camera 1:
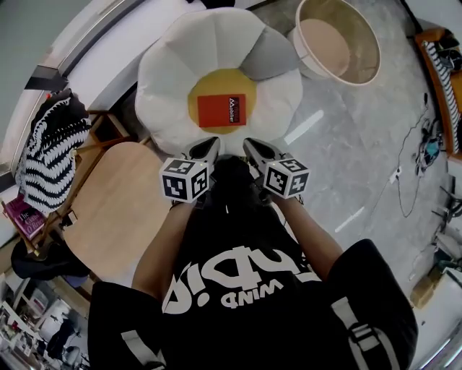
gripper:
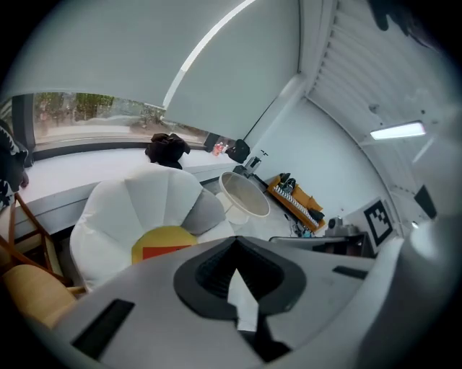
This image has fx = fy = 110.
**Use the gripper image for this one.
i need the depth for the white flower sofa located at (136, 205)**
0.44 m, roughly.

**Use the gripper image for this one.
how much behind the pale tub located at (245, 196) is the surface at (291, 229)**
Roughly 0.67 m farther from the camera.

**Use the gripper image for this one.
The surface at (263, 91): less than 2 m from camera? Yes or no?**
yes

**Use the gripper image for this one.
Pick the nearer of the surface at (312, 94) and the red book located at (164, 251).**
The red book located at (164, 251) is in front.

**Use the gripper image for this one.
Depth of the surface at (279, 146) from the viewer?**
2.64 m, roughly.

